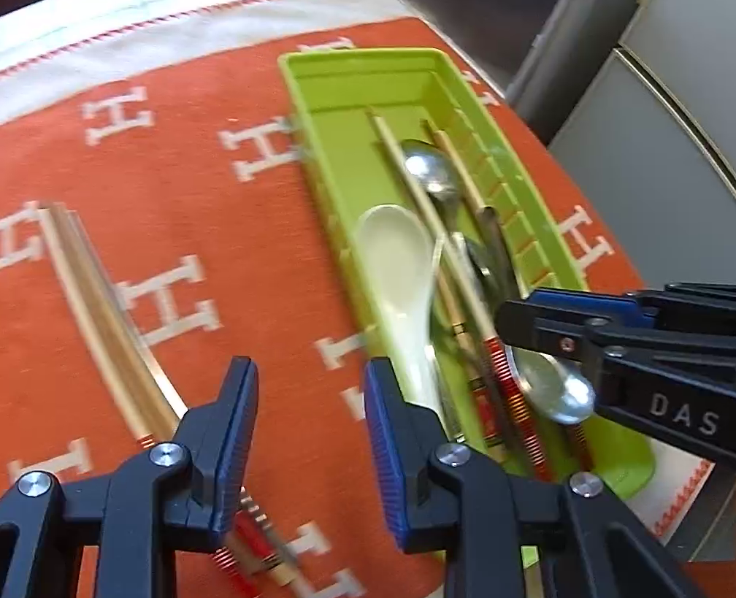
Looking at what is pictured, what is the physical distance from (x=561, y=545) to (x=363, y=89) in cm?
32.7

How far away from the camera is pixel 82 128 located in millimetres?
275

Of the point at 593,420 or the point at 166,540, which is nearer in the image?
the point at 166,540

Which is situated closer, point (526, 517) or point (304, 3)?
point (526, 517)

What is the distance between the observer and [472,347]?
10.30 inches

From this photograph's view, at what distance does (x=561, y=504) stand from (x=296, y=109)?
25.7 cm

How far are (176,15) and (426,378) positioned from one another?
397 millimetres

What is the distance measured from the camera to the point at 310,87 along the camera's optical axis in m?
0.301

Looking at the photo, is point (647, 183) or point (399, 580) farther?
point (647, 183)

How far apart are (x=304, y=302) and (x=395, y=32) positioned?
308 mm

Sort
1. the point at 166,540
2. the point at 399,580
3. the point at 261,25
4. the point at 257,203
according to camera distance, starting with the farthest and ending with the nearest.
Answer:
the point at 261,25 → the point at 257,203 → the point at 399,580 → the point at 166,540

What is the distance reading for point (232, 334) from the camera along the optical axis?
24.3cm

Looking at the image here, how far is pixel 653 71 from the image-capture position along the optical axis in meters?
0.529

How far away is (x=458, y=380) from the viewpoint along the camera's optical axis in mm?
259

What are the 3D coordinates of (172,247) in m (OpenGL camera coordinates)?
(-0.118, 0.030, -0.256)

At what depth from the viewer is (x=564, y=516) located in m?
0.071

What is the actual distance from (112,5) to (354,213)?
1.187ft

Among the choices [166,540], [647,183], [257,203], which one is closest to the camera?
[166,540]

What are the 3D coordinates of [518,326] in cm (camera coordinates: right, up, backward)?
(6.1, -1.2, -17.7)

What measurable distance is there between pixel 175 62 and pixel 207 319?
23.6cm

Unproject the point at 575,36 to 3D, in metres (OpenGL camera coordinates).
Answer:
(0.364, 0.422, -0.609)

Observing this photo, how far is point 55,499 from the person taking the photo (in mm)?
61

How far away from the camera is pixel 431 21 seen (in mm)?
914
